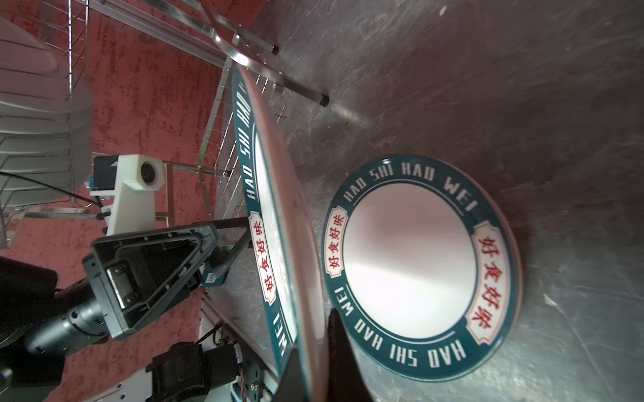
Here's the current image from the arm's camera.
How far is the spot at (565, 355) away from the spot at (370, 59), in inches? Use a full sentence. The distance separating the spot at (565, 355) and the spot at (370, 59) is roughly 12.0 in.
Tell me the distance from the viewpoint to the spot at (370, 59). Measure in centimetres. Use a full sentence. The distance between the lens and the spot at (370, 59) is 28.4 cm.
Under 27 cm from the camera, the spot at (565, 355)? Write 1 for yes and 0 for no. 1
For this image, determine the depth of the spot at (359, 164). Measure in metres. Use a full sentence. The distance between the lens and the spot at (359, 164) is 0.283 m.
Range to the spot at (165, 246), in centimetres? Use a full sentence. In this image, the depth of the spot at (165, 246) is roughly 19.1 cm.
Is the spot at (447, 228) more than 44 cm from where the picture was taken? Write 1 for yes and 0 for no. 0
